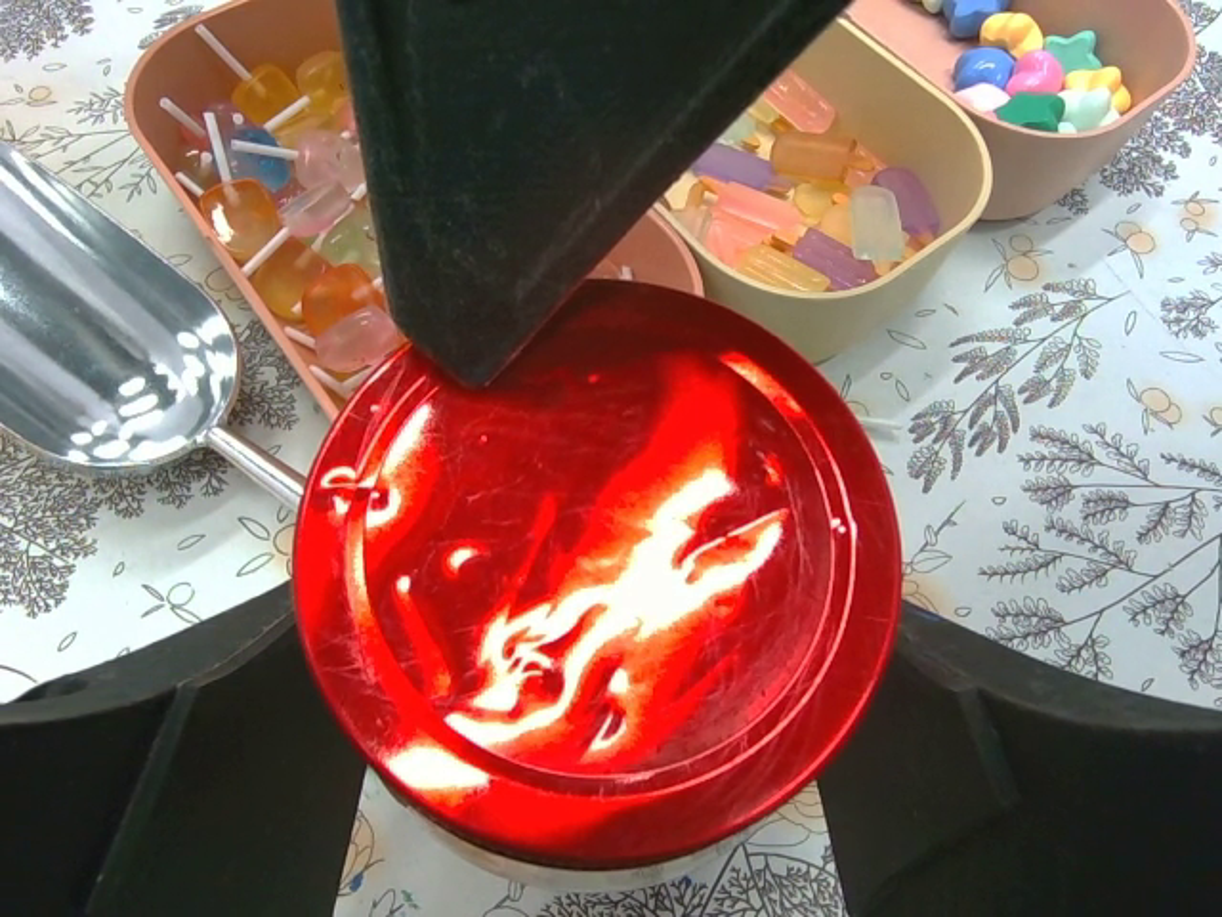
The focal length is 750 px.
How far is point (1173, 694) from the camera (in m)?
0.20
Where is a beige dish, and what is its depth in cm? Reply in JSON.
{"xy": [905, 123], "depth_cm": 23.8}
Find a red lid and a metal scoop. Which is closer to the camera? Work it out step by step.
Red lid: at (596, 581), depth ≈ 8.1 cm
Metal scoop: at (121, 362), depth ≈ 20.5 cm
Comparison: 8.1 < 20.5
Closer: red lid
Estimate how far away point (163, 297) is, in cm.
20.1
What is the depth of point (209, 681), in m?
0.08
